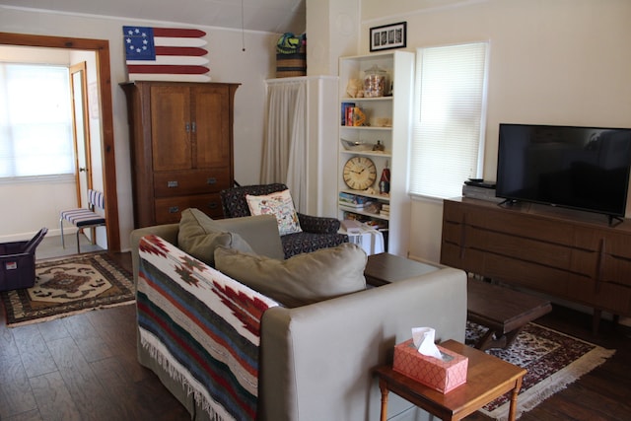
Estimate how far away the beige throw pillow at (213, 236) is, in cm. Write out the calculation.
Opposite edges: (184, 209), (255, 254)
Physical span ≈ 40.6 cm
Span in the image = √((255 - 184)² + (254 - 209)²) = 84 px
Focal length ≈ 540 px
Depth = focal length · physical span / span in the image = 540 · 40.6 / 84 = 261.0 cm
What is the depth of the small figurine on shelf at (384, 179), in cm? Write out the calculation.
Opposite edges: (385, 161), (384, 194)
Physical span ≈ 31.0 cm
Span in the image = √((385 - 384)² + (194 - 161)²) = 33 px
Depth = focal length · physical span / span in the image = 540 · 31.0 / 33 = 507.3 cm
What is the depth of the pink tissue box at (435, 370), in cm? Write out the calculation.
Opposite edges: (393, 350), (466, 380)
Physical span ≈ 26.2 cm
Span in the image = √((466 - 393)² + (380 - 350)²) = 79 px
Depth = focal length · physical span / span in the image = 540 · 26.2 / 79 = 179.1 cm
